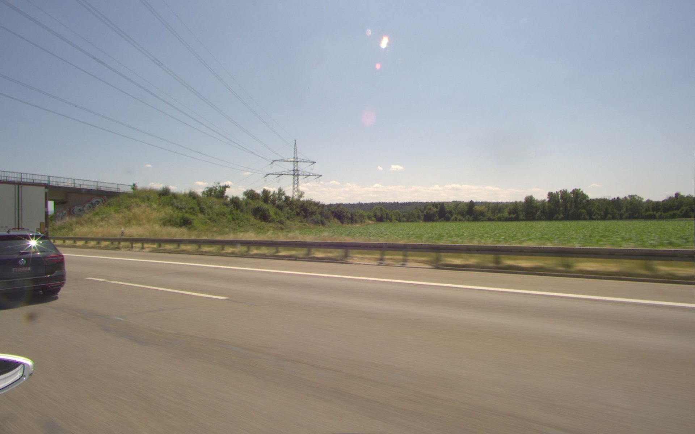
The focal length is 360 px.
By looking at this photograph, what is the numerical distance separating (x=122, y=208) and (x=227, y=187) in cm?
2985

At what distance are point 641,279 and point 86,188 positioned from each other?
172 ft

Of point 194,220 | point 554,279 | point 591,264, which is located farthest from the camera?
point 194,220

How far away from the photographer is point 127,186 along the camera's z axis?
4753 cm

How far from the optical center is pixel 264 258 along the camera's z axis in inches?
655

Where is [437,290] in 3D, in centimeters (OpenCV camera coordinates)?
(209, 151, 827)

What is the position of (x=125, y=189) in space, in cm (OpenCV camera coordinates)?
(-2958, -437, 4717)

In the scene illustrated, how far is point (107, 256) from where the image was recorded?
1847 cm

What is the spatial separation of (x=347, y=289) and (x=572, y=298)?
4785 mm

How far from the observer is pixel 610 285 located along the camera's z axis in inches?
350

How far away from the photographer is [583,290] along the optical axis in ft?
26.8

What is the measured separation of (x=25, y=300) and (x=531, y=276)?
11918 mm

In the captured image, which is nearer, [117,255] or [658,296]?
[658,296]

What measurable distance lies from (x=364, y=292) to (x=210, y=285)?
164 inches

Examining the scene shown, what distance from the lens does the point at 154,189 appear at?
161ft

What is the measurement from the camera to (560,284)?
904 cm

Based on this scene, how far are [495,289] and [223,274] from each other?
802 centimetres

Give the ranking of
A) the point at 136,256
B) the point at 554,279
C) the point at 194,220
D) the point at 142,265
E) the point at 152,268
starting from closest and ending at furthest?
the point at 554,279 < the point at 152,268 < the point at 142,265 < the point at 136,256 < the point at 194,220

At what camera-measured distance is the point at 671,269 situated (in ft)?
33.3

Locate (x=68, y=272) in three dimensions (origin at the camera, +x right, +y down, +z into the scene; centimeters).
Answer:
(-504, 84, 641)

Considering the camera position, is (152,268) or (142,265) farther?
(142,265)

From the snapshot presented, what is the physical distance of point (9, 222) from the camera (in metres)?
18.3

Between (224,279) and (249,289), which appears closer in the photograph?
(249,289)
